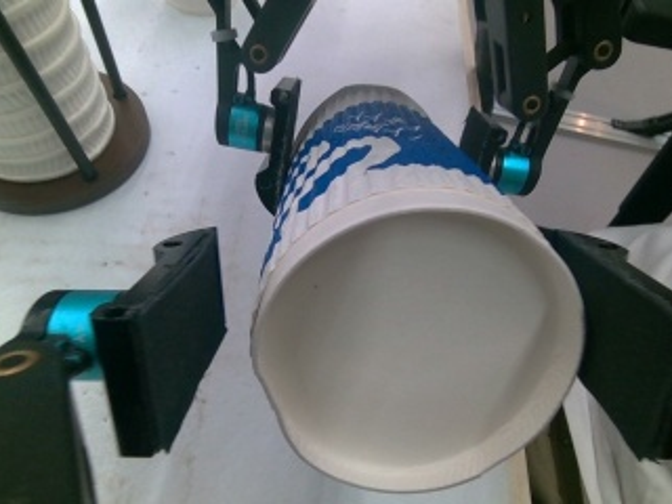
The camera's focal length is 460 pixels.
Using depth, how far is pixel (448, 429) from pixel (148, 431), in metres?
About 0.056 meters

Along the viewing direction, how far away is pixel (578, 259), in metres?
About 0.091 meters

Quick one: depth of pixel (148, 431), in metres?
About 0.074 meters

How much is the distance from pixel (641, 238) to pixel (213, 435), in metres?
About 0.323 meters

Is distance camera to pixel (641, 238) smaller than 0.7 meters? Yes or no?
Yes

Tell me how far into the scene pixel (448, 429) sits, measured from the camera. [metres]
About 0.091 meters

